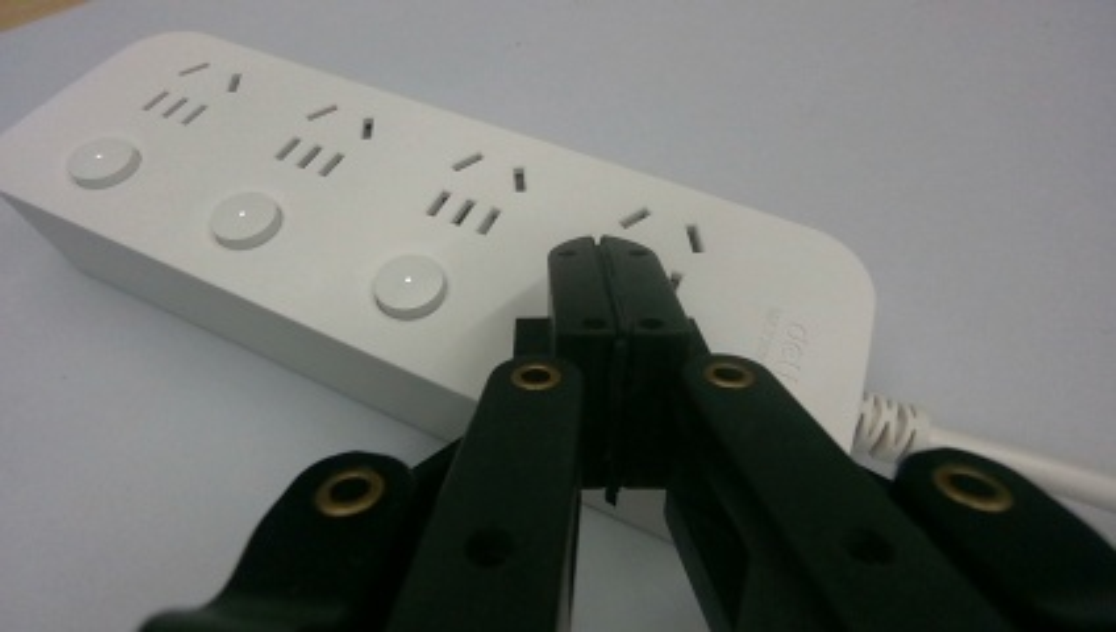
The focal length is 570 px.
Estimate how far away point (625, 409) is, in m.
0.084
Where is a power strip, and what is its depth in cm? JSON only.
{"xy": [322, 217], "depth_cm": 12.8}
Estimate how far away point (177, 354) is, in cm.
14.6
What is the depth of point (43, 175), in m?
0.134
